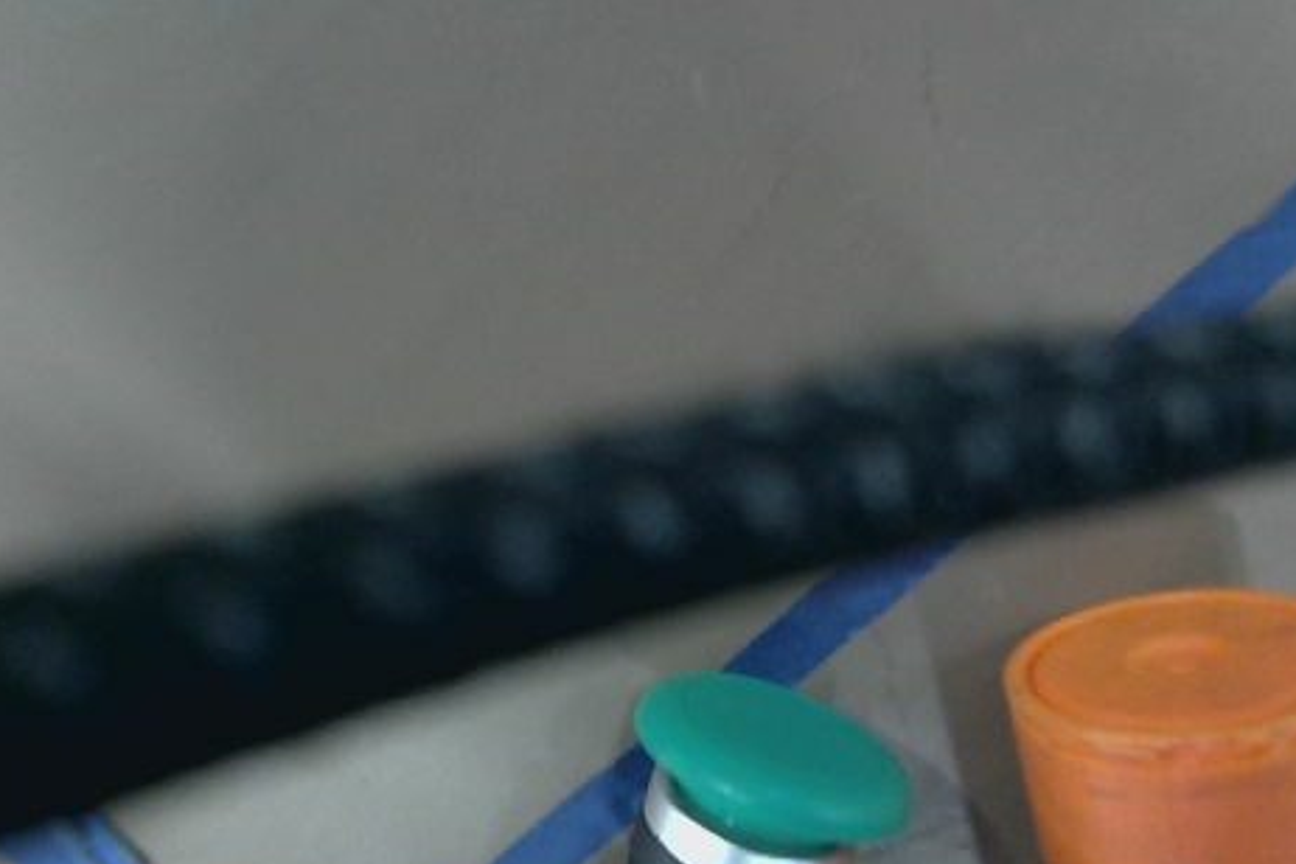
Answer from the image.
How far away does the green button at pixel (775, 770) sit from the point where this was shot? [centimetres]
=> Approximately 17.0 centimetres.
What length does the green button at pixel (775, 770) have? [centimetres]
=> It comes to about 3.7 centimetres.
